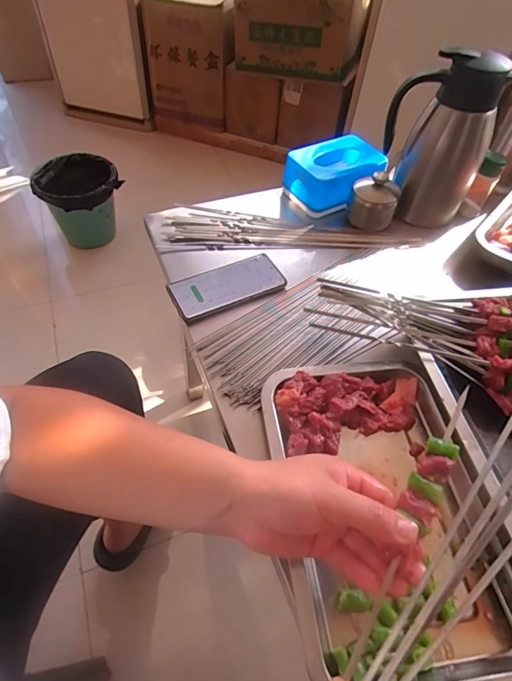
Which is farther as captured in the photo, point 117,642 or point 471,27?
point 471,27

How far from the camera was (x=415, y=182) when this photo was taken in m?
0.703

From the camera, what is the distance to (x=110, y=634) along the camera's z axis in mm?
815

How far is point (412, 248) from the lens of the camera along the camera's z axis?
0.685 m

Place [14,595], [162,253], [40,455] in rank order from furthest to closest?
1. [162,253]
2. [14,595]
3. [40,455]

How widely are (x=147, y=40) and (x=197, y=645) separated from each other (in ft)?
6.486

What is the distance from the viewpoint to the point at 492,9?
1544 millimetres

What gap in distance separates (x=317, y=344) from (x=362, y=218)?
28.3 centimetres

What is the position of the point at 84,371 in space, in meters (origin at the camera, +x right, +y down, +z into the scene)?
(-0.233, 0.042, 0.551)

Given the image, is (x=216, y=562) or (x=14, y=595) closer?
(x=14, y=595)

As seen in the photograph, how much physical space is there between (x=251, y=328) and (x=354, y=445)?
0.201 meters

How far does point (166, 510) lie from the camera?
346mm

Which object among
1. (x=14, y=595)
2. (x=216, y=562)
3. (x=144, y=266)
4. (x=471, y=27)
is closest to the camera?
(x=14, y=595)

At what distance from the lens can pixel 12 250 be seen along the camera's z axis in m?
1.444

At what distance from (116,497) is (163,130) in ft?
6.612

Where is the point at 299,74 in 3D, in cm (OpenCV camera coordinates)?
(16.8, -104.1, 155.8)

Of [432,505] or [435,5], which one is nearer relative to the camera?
[432,505]

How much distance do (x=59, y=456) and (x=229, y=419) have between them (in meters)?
0.198

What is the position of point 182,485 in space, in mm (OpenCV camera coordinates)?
(-60, 119, 339)

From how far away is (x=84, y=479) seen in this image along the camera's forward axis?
35.7cm

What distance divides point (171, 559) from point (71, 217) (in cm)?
109.6

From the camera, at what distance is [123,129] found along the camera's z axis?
6.667ft

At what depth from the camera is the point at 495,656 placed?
1.193ft
